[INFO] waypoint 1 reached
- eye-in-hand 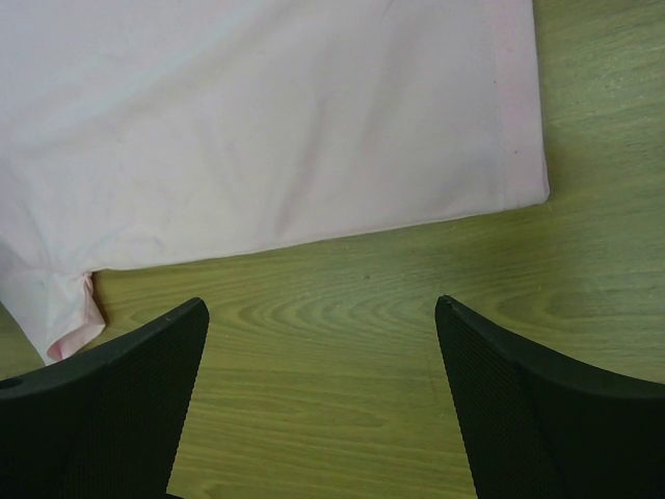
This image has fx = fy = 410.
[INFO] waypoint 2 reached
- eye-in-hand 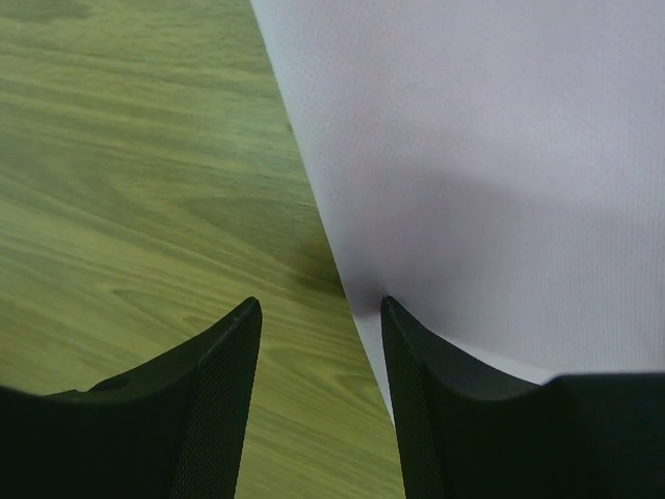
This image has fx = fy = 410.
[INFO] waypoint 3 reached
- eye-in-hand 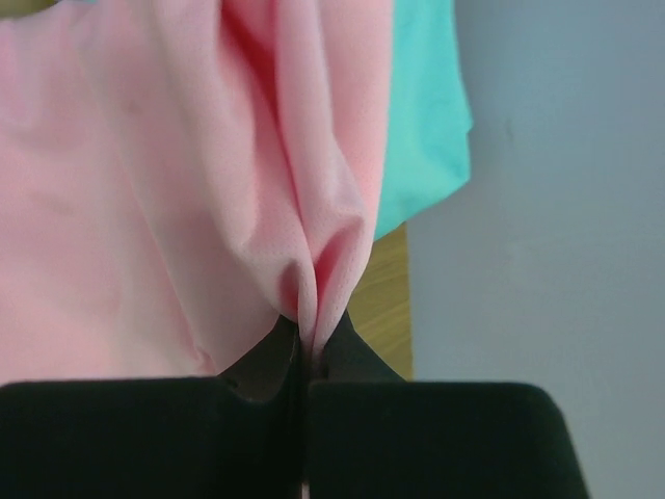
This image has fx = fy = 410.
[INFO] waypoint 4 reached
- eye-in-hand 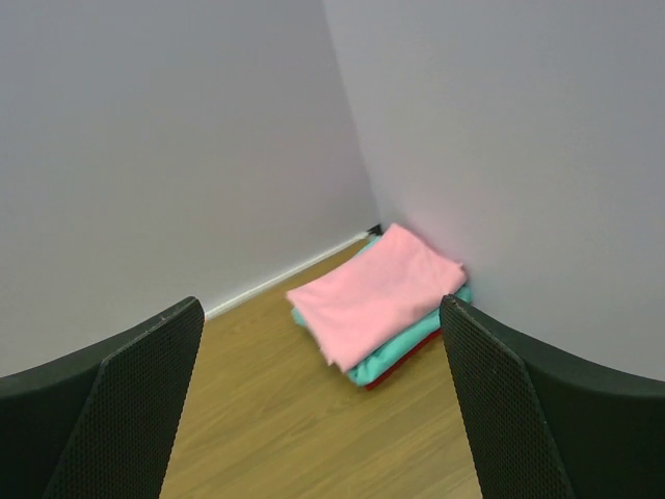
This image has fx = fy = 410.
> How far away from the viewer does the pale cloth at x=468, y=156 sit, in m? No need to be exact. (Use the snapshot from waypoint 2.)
0.12
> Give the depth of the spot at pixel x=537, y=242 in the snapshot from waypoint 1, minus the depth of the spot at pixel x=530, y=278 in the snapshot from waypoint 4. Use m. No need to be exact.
-0.25
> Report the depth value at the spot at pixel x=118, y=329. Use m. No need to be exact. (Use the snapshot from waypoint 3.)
0.19
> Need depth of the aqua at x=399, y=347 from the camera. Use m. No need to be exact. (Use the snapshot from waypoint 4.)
0.56
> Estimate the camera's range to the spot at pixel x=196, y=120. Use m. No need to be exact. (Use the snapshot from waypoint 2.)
0.14
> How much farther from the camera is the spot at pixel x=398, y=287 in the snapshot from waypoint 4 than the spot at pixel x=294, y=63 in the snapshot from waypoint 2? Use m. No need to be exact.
0.49
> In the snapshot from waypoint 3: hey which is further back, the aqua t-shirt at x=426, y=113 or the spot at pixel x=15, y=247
aqua t-shirt at x=426, y=113
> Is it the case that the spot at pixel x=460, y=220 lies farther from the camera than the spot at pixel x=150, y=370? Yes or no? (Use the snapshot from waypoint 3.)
Yes
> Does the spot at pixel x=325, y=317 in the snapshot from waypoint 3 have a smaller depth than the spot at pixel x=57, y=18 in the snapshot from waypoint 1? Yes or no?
Yes
